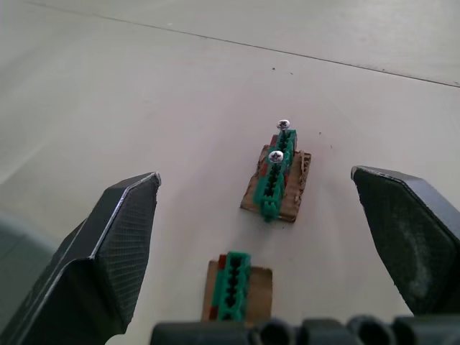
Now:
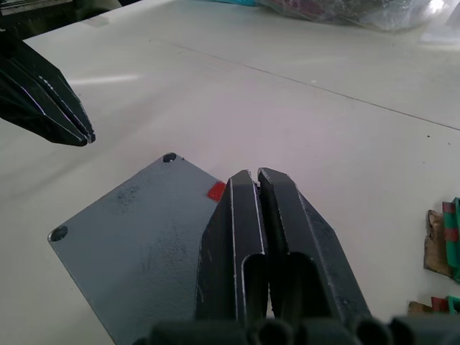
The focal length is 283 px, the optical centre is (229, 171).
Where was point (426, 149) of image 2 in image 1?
[265, 81]
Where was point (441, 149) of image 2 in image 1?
[279, 79]
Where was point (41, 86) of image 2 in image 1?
out of view
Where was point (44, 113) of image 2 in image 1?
out of view
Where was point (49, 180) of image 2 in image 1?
out of view
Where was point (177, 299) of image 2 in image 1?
out of view
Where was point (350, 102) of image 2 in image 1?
[202, 42]
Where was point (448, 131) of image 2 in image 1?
[290, 58]
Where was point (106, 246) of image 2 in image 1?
out of view
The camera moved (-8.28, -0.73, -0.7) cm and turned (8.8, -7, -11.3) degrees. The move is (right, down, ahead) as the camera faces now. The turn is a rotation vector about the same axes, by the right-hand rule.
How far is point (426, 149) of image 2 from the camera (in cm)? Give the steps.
Same point in image 1: (265, 81)
Lens distortion: small
Without the rotation = (265, 81) rotated by (-8.8, 7, 11.3) degrees = (312, 137)
Disparity in x = 312 − 426 = -114 px
Pixels from centre = 312 − 229 = 83 px
Depth = (focal length × move right − pixels from centre × move ahead) ÷ disparity = (283 × (-8.28) − 83 × (-0.7)) ÷ (-114) = (-2343.24 − (-58.1)) ÷ (-114) = -2285.14 ÷ (-114) = 20.0 cm
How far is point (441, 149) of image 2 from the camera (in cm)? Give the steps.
Same point in image 1: (279, 79)
Lens distortion: small
Without the rotation = (279, 79) rotated by (-8.8, 7, 11.3) degrees = (326, 137)
Disparity in x = 326 − 441 = -115 px
Pixels from centre = 326 − 229 = 97 px
Depth = (focal length × move right − pixels from centre × move ahead) ÷ disparity = (283 × (-8.28) − 97 × (-0.7)) ÷ (-115) = (-2343.24 − (-67.9)) ÷ (-115) = -2275.34 ÷ (-115) = 19.8 cm
